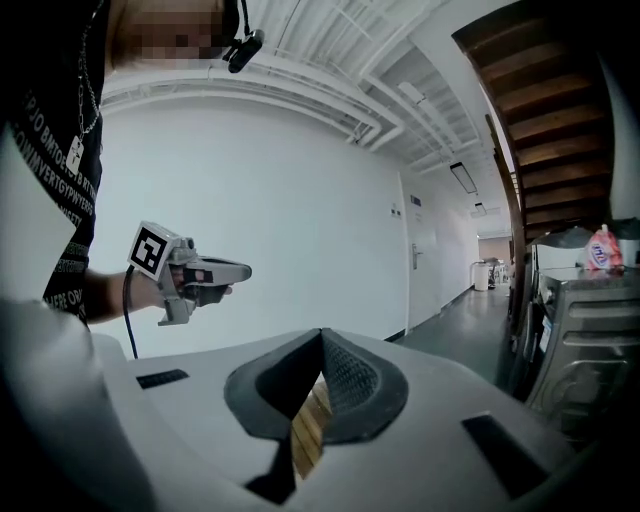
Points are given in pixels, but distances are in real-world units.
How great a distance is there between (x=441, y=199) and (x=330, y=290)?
3091mm

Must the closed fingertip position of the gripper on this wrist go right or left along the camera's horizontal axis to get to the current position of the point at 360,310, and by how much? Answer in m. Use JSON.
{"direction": "right", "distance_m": 0.378}

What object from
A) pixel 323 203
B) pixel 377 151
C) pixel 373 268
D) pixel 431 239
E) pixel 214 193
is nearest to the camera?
pixel 214 193

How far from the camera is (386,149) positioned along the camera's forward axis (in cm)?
174.1

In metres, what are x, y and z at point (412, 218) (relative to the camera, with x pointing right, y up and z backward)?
(1.255, 0.507, -1.845)

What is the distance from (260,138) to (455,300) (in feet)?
13.985

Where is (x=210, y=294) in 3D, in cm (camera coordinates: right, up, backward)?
(-19.7, -7.0, -22.9)

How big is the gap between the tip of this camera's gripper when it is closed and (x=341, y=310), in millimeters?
1223

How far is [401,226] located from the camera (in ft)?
5.596

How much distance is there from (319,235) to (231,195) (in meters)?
0.714

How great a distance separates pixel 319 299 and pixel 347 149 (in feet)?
5.032

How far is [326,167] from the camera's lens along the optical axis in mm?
1265

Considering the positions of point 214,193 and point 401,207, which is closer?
point 214,193

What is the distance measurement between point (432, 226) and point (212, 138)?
302.6cm

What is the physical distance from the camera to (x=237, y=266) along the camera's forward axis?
226mm

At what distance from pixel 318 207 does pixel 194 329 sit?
1.268 m

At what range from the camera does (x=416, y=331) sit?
5.627 ft

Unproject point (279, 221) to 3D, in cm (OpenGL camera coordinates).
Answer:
(-30.0, 24.6, -105.2)

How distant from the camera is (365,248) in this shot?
55.24 inches

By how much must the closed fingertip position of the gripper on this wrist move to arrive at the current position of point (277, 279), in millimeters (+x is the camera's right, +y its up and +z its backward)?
(-297, -116, -915)

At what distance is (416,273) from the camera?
180.6cm

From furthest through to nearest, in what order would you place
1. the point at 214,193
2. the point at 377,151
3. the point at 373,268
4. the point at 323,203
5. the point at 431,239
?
the point at 431,239 → the point at 377,151 → the point at 373,268 → the point at 323,203 → the point at 214,193

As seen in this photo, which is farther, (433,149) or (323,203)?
(433,149)

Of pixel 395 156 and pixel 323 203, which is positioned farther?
pixel 395 156

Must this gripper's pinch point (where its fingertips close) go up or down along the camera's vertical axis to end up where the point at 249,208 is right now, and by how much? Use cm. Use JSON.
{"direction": "up", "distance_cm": 37.9}

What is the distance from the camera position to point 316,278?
1.156m

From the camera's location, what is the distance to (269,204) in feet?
3.360
